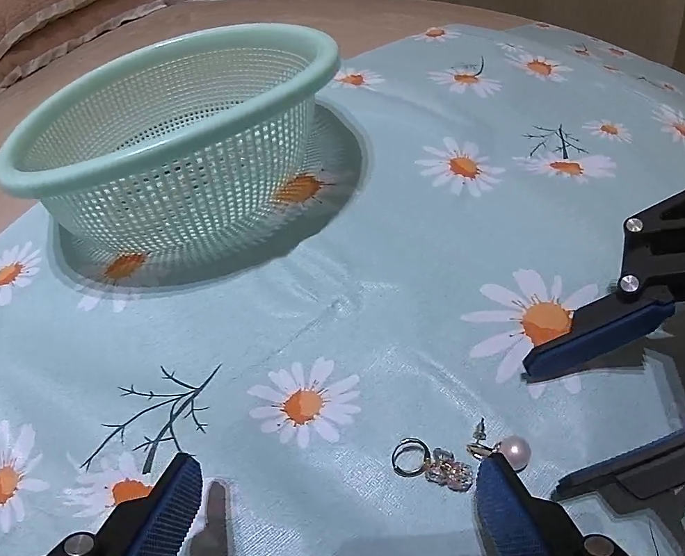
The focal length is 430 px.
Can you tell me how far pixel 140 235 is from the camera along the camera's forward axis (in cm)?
19.5

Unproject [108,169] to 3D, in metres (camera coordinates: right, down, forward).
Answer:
(-0.089, -0.045, 0.144)

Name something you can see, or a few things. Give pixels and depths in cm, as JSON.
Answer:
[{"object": "sparkly crystal charm", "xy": [429, 461], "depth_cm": 13.1}, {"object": "pale blue daisy-print cloth", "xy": [373, 326], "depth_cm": 17.4}]

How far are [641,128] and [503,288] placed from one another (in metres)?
0.247

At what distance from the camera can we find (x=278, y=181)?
0.737 ft

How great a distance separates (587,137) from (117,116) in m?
0.352

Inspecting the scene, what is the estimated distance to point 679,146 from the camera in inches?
10.51

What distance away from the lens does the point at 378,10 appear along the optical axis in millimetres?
590

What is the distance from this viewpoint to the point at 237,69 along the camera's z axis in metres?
0.293

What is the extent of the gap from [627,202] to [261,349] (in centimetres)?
23.0

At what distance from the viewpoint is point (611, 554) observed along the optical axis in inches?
2.28

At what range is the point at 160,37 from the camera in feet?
2.140

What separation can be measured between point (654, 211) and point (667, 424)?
8.6 cm

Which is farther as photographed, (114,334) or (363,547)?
(114,334)

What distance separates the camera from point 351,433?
14.1 centimetres

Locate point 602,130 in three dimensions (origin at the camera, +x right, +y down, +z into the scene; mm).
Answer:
(203, -125, 281)

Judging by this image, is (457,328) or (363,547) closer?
(363,547)

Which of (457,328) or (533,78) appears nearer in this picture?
(457,328)
